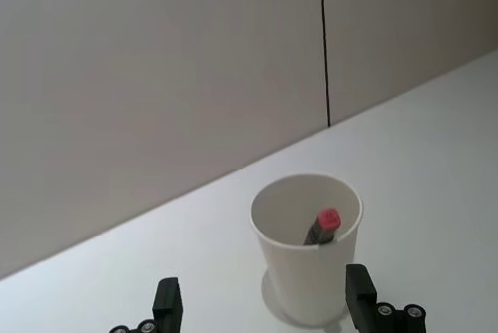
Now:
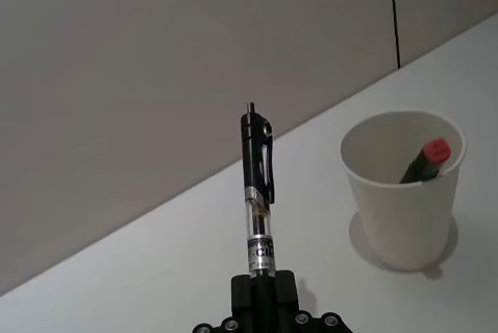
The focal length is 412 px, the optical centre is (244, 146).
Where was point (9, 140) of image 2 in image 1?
out of view
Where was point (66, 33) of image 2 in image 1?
[14, 146]
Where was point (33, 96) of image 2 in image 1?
out of view
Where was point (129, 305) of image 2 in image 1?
out of view
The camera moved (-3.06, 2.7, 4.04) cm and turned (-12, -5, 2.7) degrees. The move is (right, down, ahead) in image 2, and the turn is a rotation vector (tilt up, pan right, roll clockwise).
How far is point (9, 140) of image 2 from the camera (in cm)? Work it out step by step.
Same point in image 1: out of view, so can't triangulate
Depth ≈ 39.6 cm
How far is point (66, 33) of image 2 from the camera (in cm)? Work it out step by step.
Same point in image 1: (14, 146)
Lens distortion: small
With the camera's turn undone = (14, 146) rotated by (12, 5, -2.7) degrees = (54, 70)
Disparity in y = 70 − 33 = 37 px
Pixels from centre = 70 − 146 = -76 px
Depth = (focal length × move down − pixels from centre × move ahead) ÷ disparity = (412 × 2.7 − (-76) × 4.04) ÷ 37 = (1112.4 − (-307.04)) ÷ 37 = 1419.44 ÷ 37 = 38.4 cm
